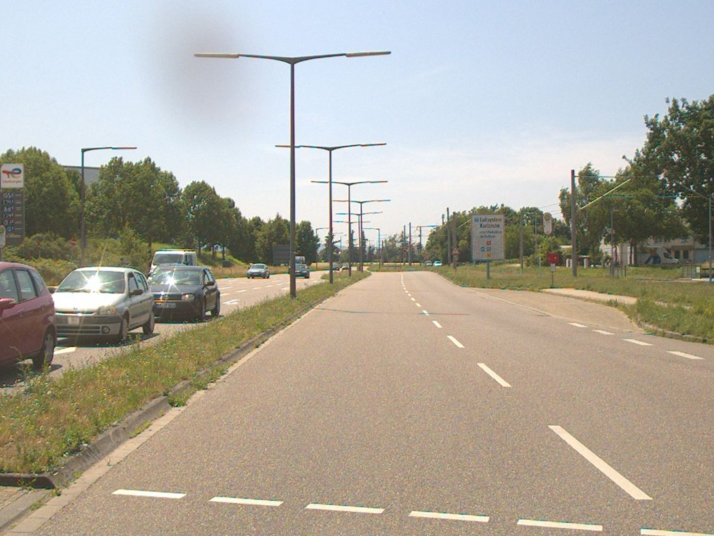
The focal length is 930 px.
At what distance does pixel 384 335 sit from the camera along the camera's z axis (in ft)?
68.4

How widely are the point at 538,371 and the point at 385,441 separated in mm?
6209

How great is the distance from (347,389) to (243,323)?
374 inches

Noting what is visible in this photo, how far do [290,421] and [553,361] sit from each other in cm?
728

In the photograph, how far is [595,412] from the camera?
9978 millimetres

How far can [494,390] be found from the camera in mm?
11607

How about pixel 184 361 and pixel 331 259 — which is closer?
pixel 184 361

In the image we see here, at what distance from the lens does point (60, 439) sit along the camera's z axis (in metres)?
7.30

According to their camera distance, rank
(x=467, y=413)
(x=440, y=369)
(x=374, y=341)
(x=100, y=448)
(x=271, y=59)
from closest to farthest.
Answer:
(x=100, y=448)
(x=467, y=413)
(x=440, y=369)
(x=374, y=341)
(x=271, y=59)

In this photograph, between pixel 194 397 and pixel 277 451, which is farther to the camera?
pixel 194 397

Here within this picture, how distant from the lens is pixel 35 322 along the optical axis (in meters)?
13.3

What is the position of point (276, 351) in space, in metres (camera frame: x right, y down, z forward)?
(-1.44, 1.43, 16.82)

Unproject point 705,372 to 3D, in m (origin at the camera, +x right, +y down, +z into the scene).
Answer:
(5.24, 1.50, 13.96)

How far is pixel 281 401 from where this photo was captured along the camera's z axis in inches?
424

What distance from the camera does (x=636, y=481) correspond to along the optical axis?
6.62 m

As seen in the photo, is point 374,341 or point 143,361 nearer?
point 143,361

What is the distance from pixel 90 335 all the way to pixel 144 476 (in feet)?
36.5

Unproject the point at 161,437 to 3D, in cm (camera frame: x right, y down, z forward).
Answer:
(-175, 144, 838)

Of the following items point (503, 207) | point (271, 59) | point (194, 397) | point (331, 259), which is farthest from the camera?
point (503, 207)

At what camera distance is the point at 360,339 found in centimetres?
1963

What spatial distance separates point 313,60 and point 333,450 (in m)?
28.8

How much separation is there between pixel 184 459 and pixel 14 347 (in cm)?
403

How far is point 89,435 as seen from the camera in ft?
24.7
